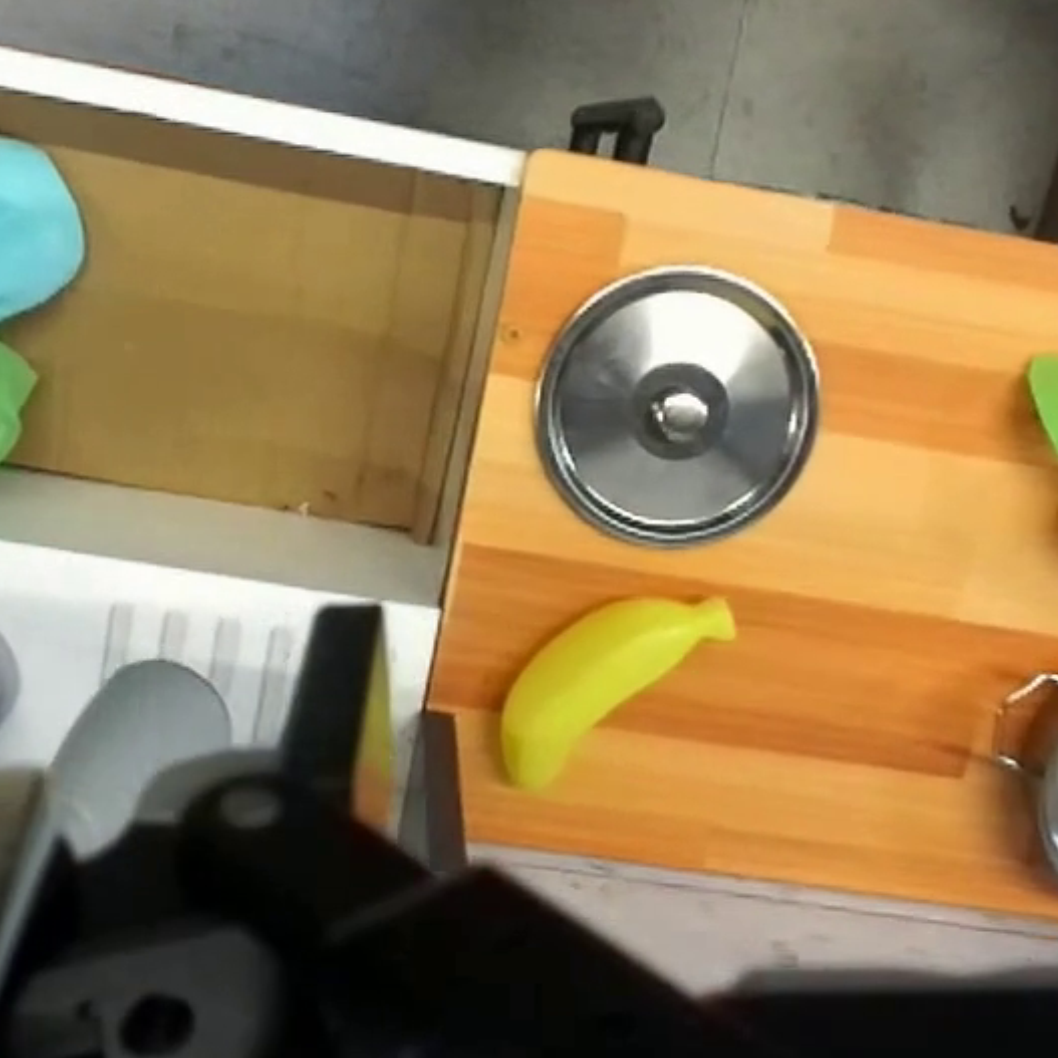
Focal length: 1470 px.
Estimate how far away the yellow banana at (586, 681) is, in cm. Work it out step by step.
Real size ~ 7.9 cm
Edges: (504, 747), (683, 605)
Apparent size = sqrt((683 - 504)**2 + (747 - 605)**2) = 228 px
Distance from the camera = focal length * real size / apparent size = 1470 * 7.9 / 228 = 50.9 cm
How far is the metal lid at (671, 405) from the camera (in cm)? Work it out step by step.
Real size ~ 9.6 cm
Edges: (537, 405), (816, 405)
Apparent size = 816 - 537 = 279 px
Distance from the camera = focal length * real size / apparent size = 1470 * 9.6 / 279 = 50.6 cm
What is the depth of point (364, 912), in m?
0.095
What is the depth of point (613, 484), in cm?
50.6
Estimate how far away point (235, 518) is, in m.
0.571
